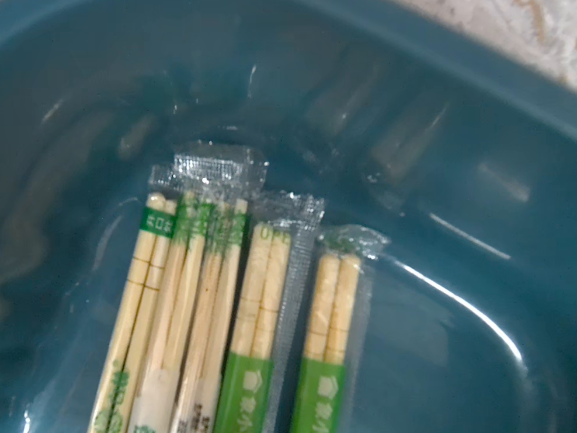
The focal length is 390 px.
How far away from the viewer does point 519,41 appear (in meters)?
0.128

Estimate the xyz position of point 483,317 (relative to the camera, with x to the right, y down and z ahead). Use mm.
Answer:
(53, 27, 118)

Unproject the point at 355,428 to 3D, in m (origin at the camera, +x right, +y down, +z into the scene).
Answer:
(0.018, 0.057, 0.112)

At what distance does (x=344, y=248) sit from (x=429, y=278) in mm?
25

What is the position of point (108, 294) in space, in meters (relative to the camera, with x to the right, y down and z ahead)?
(-0.053, 0.021, 0.106)

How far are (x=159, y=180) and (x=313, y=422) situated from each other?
0.077 m

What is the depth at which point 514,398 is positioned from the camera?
11.7cm

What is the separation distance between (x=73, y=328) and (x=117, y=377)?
0.79 inches

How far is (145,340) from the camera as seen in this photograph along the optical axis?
101 millimetres

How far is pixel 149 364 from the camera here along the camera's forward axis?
0.100m

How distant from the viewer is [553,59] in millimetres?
129

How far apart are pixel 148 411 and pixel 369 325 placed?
2.60 inches

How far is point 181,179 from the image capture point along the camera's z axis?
0.361 ft

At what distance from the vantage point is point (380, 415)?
0.370 ft

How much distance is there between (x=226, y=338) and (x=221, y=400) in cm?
1.6

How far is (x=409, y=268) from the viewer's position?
0.117 metres

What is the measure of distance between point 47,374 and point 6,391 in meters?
0.011

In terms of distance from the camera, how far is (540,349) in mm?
118
